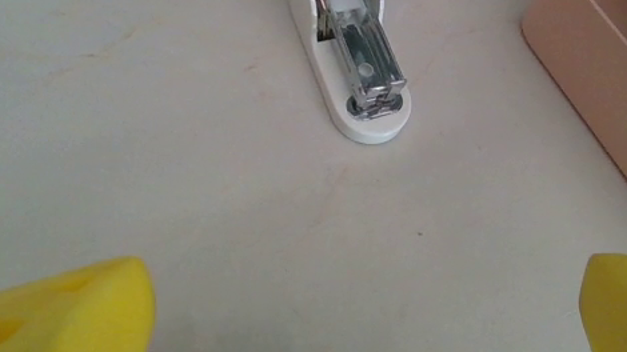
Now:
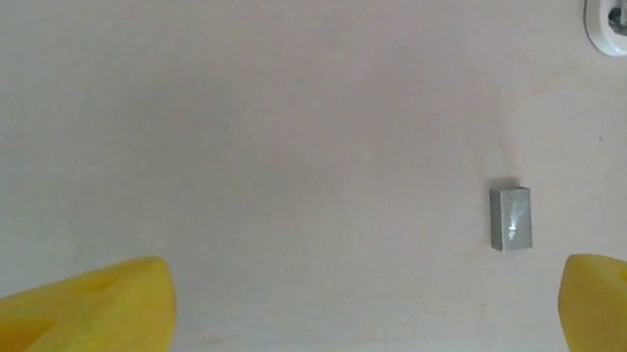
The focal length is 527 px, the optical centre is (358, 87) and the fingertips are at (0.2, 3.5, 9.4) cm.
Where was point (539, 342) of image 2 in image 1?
out of view
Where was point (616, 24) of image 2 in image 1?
[362, 110]
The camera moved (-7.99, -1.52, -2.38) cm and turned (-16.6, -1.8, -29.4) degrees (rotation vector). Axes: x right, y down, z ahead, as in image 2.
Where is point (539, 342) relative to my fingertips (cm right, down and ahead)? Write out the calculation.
Same point in image 1: out of view, so can't triangulate
Depth ≈ 18.3 cm
Right of the camera ≈ 6.4 cm
Down from the camera ≈ 9.0 cm
From the fingertips = (right, down, depth) − fingertips = (6.4, 9.0, 18.3) − (0.2, 3.5, 9.4) = (6.2, 5.5, 8.9) cm
Between the fingers? no
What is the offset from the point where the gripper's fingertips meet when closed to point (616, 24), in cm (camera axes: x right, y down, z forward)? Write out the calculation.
Same point in image 1: (362, 110)
Lens distortion: small
With the camera's turn undone = (362, 110) rotated by (16.6, 1.8, 29.4) degrees = (405, -35)
Shift in x = 405 − 616 = -211 px
Pixels from centre = 405 − 358 = 47 px
Depth = (focal length × move right − pixels from centre × move ahead) / shift = (527 × (-7.99) − 47 × (-2.38)) / (-211) = (-4210.73 − (-111.86)) / (-211) = -4098.87 / (-211) = 19.4 cm
Right of the camera = (x − centre x) × depth / focal length = (616 − 358) × 19.4 / 527 = 9.5 cm
Down from the camera = (y − centre y) × depth / focal length = (24 − 87) × 19.4 / 527 = -2.3 cm
From the fingertips = (right, down, depth) − fingertips = (9.5, -2.3, 19.4) − (0.2, 3.5, 9.4) = (9.3, -5.8, 10.0) cm
Between the fingers? no
